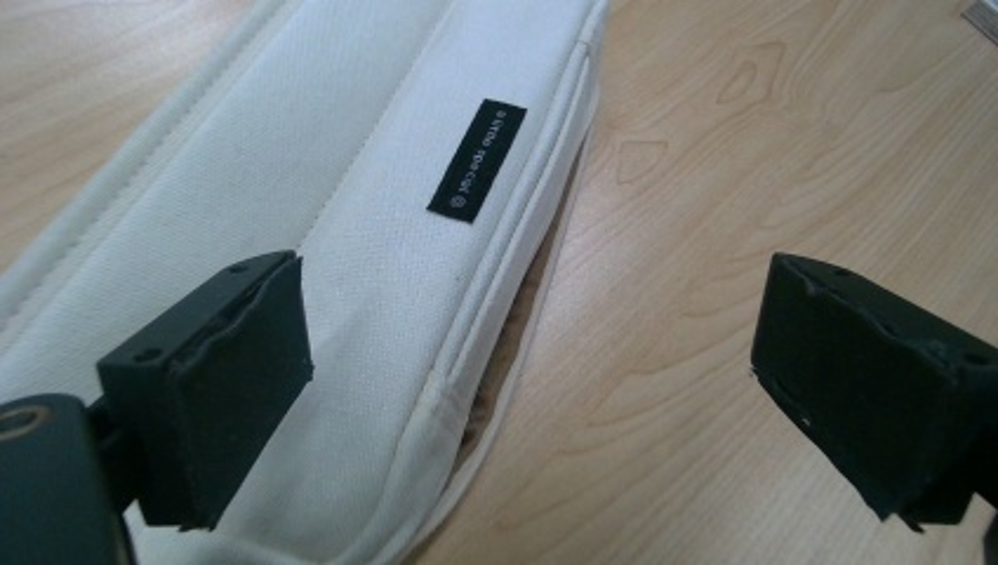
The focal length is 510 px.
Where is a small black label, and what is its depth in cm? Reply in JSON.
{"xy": [476, 163], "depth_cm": 13.2}
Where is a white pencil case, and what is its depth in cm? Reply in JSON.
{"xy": [366, 140], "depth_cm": 13.9}
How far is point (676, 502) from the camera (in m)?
0.149
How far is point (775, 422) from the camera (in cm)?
16.4
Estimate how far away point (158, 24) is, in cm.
19.2
